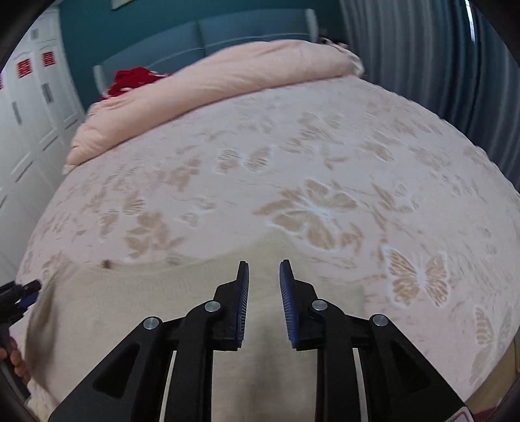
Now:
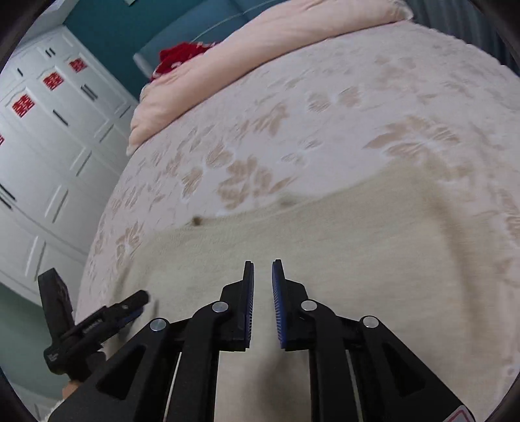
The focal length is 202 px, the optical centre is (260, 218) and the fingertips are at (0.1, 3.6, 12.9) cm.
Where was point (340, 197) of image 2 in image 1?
[215, 263]
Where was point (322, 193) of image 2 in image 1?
[203, 257]
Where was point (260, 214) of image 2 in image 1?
[154, 268]
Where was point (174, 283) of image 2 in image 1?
[85, 316]
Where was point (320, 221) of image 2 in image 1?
[197, 282]
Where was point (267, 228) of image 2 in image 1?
[156, 281]
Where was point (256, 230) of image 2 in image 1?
[148, 282]
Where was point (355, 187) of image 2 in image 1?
[231, 255]
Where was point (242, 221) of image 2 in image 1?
[140, 271]
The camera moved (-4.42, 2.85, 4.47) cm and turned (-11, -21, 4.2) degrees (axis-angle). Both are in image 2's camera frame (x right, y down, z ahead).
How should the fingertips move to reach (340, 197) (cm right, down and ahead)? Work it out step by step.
In image 1: (215, 263)
Lens distortion: too large to triangulate
Depth by eye ≈ 20.1 cm
Right of the camera ≈ 8.4 cm
Down from the camera ≈ -2.2 cm
From the fingertips = (right, down, depth) − fingertips = (8.4, -2.2, 20.1) − (0.1, 3.6, 12.9) = (8.3, -5.8, 7.2) cm
Between the fingers? no
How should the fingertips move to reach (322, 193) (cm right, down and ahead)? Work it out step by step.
In image 1: (203, 257)
Lens distortion: too large to triangulate
Depth by eye ≈ 22.5 cm
Right of the camera ≈ 7.1 cm
Down from the camera ≈ -2.8 cm
From the fingertips = (right, down, depth) − fingertips = (7.1, -2.8, 22.5) − (0.1, 3.6, 12.9) = (7.0, -6.4, 9.6) cm
Between the fingers? no
